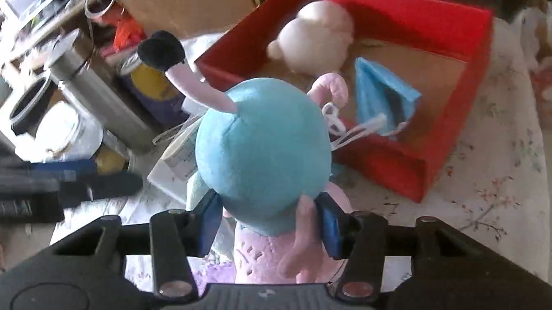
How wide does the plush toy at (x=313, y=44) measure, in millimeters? 77 mm.
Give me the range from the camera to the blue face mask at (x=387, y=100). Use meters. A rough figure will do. 0.27 m.
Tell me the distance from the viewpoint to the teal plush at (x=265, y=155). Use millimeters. 110 mm.
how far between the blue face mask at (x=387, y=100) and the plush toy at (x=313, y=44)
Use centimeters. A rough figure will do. 11 cm.
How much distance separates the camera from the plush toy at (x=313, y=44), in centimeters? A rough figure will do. 33 cm.
